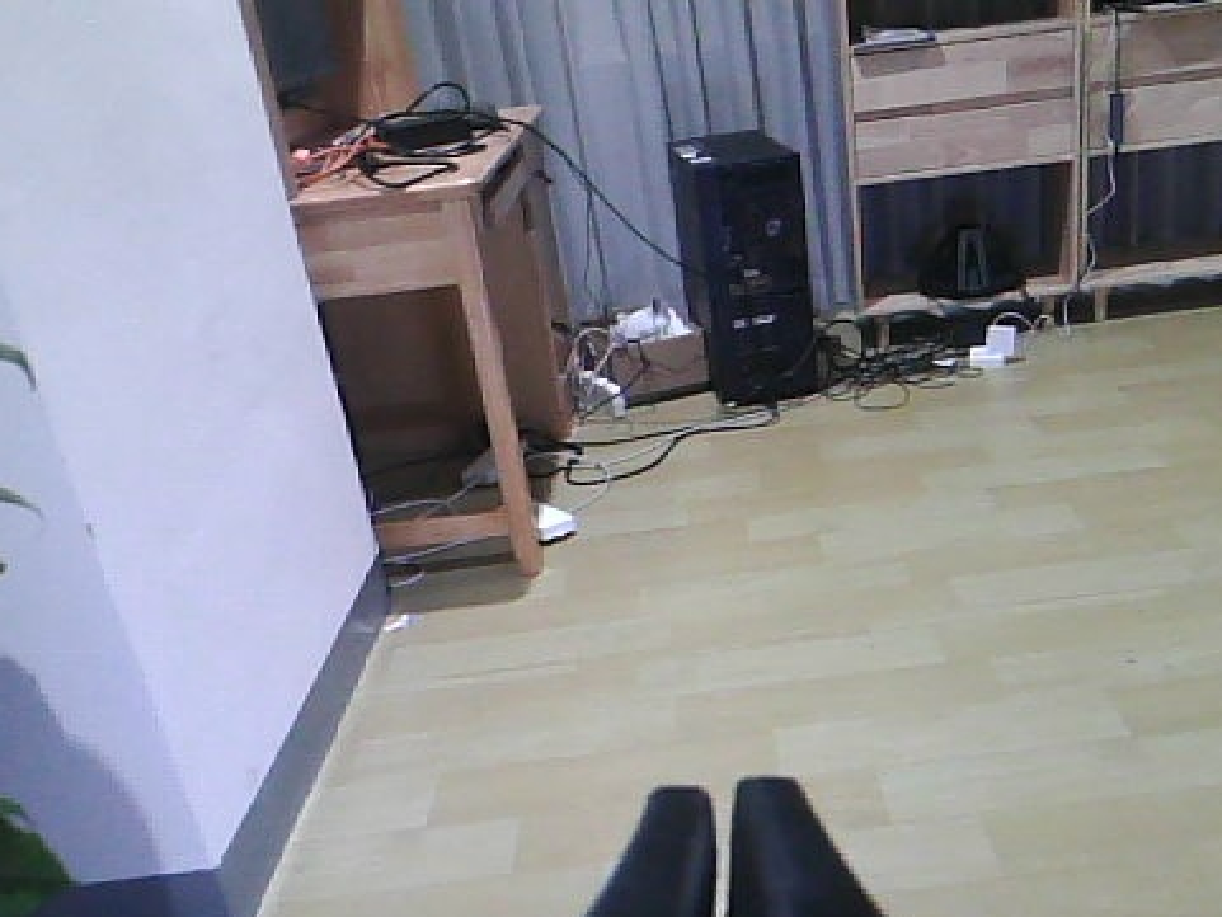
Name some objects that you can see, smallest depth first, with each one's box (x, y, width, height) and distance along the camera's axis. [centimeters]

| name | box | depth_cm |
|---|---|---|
| wooden desk | [292, 127, 280, 450] | 221.6 |
| black cable | [358, 150, 102, 41] | 224.9 |
| white power strip | [536, 503, 43, 41] | 249.8 |
| white power strip | [460, 447, 38, 41] | 285.9 |
| black computer tower | [668, 130, 150, 274] | 290.0 |
| white power strip | [577, 371, 51, 48] | 318.4 |
| white power strip | [968, 325, 51, 43] | 318.7 |
| gray curtain | [406, 0, 448, 320] | 345.7 |

